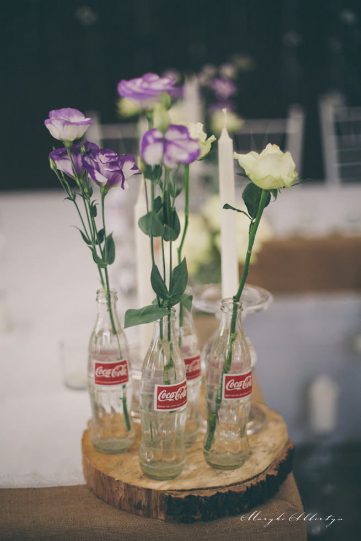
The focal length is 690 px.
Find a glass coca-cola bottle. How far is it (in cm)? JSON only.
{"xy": [163, 404], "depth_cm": 78.0}
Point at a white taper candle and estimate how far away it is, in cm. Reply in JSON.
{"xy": [228, 215], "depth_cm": 83.4}
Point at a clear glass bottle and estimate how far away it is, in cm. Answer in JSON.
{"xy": [228, 393], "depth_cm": 80.4}
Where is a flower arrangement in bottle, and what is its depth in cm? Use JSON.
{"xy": [102, 250], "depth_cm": 80.2}
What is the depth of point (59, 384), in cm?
117.0
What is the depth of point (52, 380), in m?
1.19
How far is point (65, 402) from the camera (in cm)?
111.5
